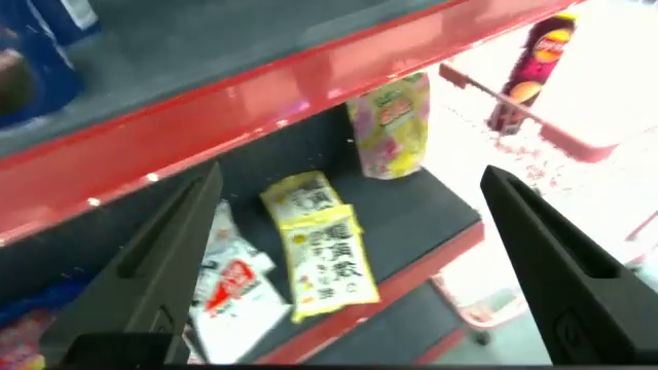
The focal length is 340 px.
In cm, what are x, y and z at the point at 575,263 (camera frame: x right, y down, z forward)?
(6.1, 1.8, 8.2)

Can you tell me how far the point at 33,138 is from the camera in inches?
6.97

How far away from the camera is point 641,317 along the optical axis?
6.8 cm

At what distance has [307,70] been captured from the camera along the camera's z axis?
217 mm

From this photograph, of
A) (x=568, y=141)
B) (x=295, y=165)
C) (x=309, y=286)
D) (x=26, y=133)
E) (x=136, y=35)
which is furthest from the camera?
(x=295, y=165)

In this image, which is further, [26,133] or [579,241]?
[26,133]

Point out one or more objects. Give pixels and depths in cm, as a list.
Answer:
- can (529, 67): 53.1 cm

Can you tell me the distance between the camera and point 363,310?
545 millimetres

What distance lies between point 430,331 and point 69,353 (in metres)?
0.92

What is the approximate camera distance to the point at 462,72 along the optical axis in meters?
0.56

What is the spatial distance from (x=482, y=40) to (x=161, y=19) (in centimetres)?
26.7

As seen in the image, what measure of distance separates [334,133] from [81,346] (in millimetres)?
646

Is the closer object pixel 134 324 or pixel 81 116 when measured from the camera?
pixel 134 324

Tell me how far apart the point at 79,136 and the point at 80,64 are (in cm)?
9.3

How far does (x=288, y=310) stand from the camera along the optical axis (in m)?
0.52

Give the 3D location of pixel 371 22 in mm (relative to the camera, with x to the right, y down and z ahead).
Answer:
(30, -115, 228)

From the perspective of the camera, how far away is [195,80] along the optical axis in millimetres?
198

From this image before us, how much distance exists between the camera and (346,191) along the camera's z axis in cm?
67.6
